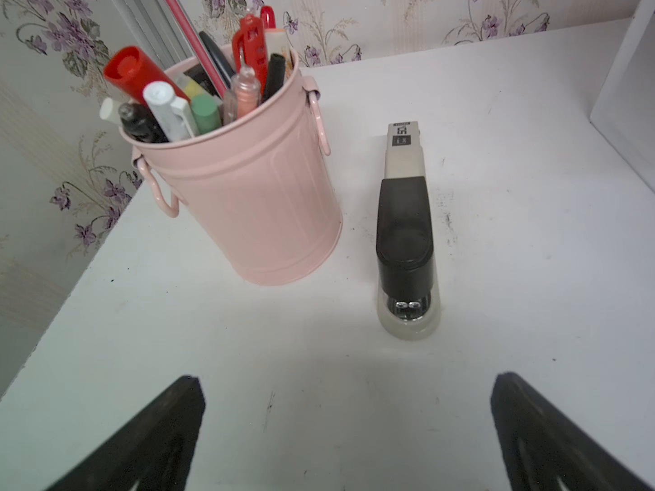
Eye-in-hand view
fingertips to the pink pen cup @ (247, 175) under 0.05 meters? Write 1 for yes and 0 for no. 0
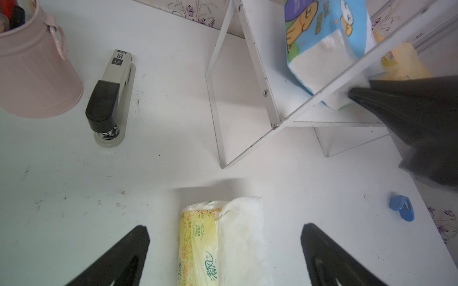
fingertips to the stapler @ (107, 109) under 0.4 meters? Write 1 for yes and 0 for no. 1
